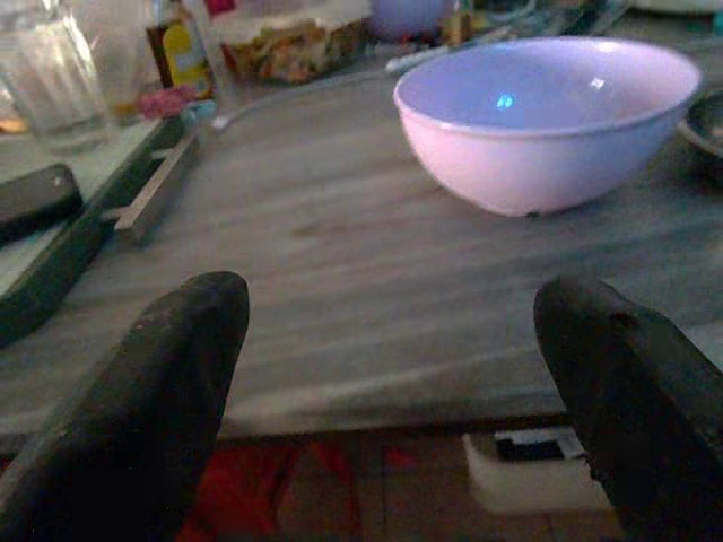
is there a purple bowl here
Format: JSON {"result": true}
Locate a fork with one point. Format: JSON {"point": null}
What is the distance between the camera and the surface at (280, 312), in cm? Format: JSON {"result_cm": 20.2}
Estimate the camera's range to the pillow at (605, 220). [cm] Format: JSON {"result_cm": null}
